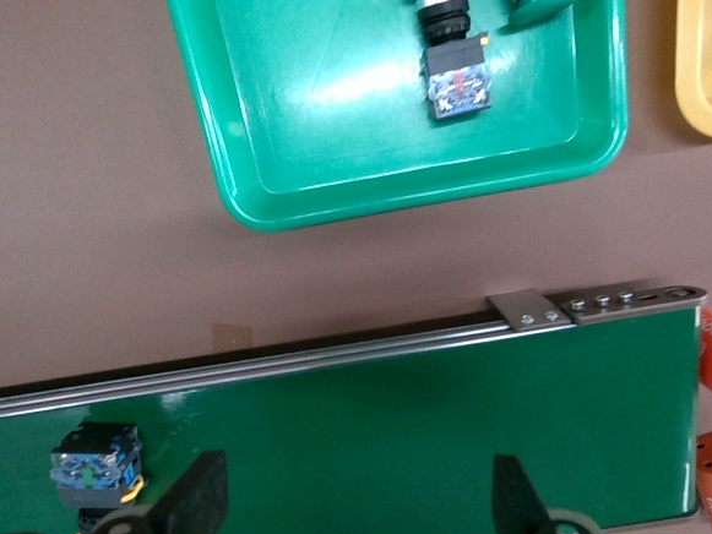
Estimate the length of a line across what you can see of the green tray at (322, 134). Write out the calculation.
Physical size ≈ 25.5 cm
Edges: (200, 115), (626, 115)
Size in pixels = 626 − 200 = 426 px
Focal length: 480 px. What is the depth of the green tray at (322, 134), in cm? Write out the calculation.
Depth = focal length × physical size ÷ size in pixels = 480 × 25.5 ÷ 426 = 28.7 cm
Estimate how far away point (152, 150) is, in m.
0.305
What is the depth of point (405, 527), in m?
0.310
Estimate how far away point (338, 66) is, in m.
0.294
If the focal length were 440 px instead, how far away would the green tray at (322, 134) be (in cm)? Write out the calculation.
Depth = focal length × physical size ÷ size in pixels = 440 × 25.5 ÷ 426 = 26.3 cm
